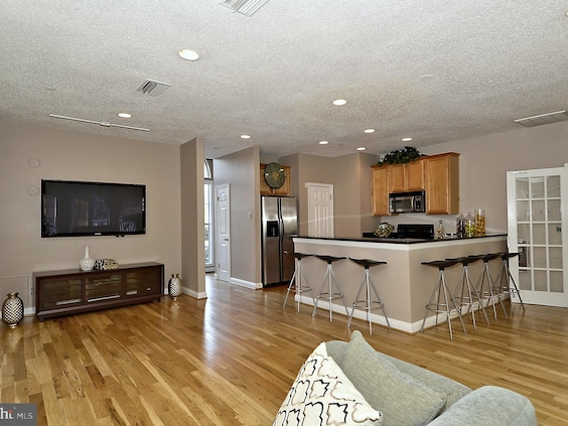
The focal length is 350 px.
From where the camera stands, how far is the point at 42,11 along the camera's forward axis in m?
2.30

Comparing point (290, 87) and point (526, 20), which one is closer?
point (526, 20)

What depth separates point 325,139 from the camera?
6.08 m

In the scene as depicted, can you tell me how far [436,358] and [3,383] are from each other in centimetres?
366

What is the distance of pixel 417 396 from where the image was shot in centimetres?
109

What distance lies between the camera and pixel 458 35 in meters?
2.62

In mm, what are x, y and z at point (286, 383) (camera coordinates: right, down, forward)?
(20, 1341, 2783)

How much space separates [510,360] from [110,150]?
585 centimetres

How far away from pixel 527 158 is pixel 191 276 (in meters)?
5.63

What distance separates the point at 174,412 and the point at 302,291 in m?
3.13

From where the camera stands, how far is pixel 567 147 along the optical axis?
495 cm

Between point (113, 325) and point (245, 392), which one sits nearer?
point (245, 392)

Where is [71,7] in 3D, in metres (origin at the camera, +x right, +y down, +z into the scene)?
(-1.35, -1.30, 2.26)

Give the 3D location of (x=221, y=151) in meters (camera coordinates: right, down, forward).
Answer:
(-1.24, -1.21, 6.99)

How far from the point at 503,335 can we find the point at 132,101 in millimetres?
4828

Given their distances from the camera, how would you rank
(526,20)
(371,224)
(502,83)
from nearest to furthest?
(526,20) → (502,83) → (371,224)

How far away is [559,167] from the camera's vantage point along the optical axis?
502 centimetres

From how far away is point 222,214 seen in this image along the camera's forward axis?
24.6ft

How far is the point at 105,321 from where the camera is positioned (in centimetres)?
458

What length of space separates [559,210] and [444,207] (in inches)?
62.8

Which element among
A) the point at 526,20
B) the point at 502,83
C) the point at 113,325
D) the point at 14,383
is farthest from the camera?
the point at 113,325

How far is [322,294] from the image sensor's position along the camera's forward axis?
5.09 m

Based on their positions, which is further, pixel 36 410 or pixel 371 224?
pixel 371 224
